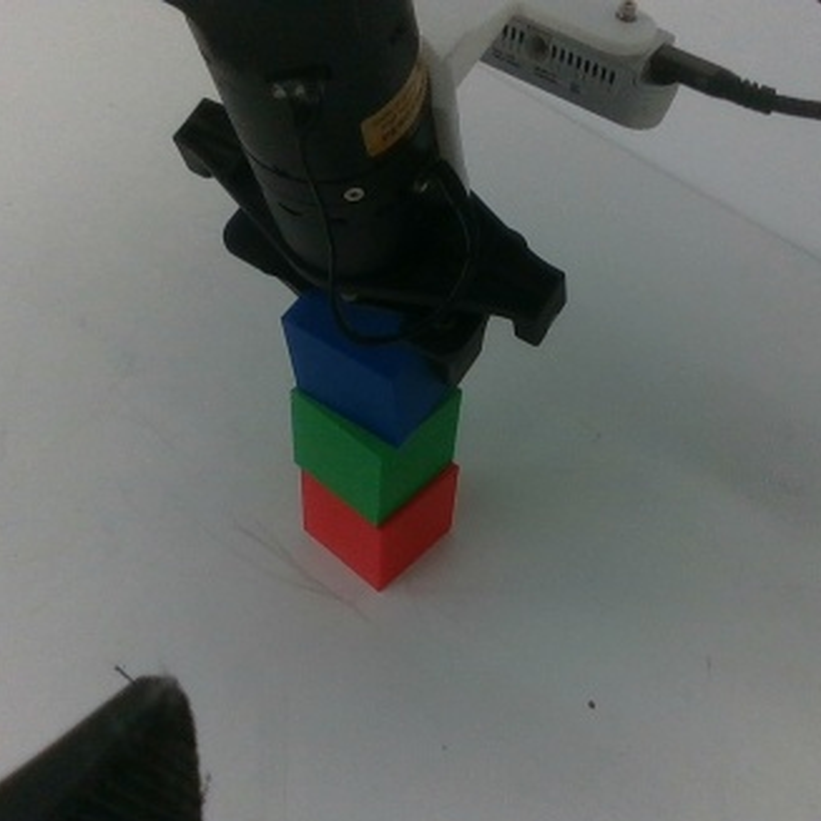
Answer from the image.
Horizontally, the green cube is offset from the gripper to the left.
The remaining forward travel before the fingers are even with the green cube is 320 millimeters.
